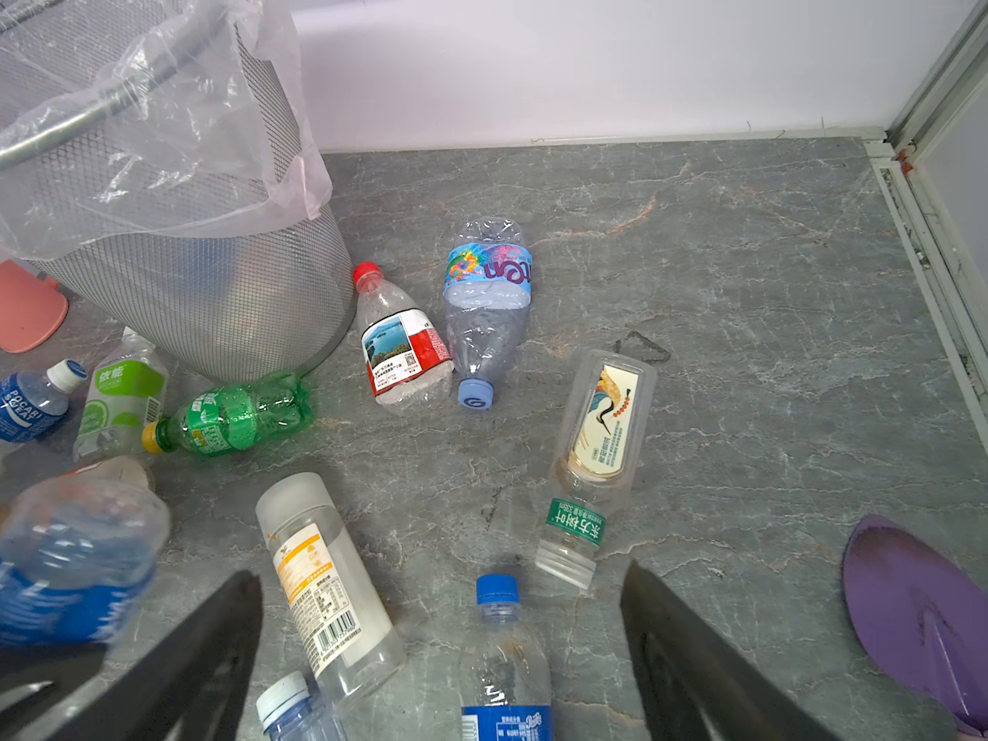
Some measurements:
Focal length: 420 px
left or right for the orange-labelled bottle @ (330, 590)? left
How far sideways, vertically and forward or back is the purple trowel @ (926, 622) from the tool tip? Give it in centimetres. right by 30.2 / down by 16.4 / forward by 10.3
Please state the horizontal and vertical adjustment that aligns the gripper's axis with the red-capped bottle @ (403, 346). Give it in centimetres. left by 3.6 / down by 8.1
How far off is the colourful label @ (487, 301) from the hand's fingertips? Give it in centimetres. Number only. 32.7
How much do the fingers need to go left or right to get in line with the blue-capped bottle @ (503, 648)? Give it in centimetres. right by 4.2
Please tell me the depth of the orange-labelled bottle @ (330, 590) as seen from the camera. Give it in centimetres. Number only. 29.3
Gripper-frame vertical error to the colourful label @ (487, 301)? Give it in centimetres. down by 4.4
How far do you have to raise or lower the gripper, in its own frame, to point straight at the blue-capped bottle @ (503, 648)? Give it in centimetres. down by 19.0
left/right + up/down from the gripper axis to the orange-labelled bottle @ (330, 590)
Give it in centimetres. left by 7.7 / down by 17.8
